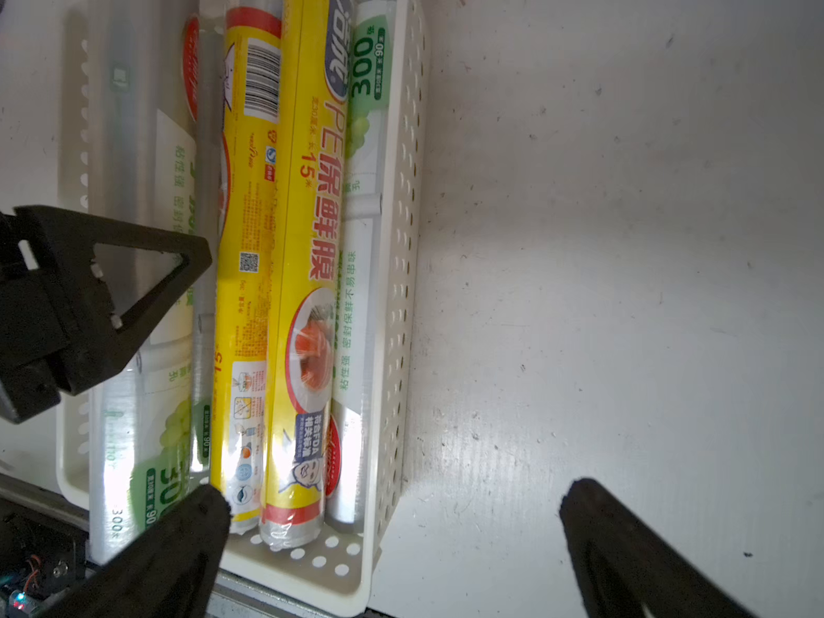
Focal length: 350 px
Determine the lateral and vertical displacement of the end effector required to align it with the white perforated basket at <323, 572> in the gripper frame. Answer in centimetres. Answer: 4.0 left, 13.0 down
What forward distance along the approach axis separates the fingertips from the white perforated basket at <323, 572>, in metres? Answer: 0.056
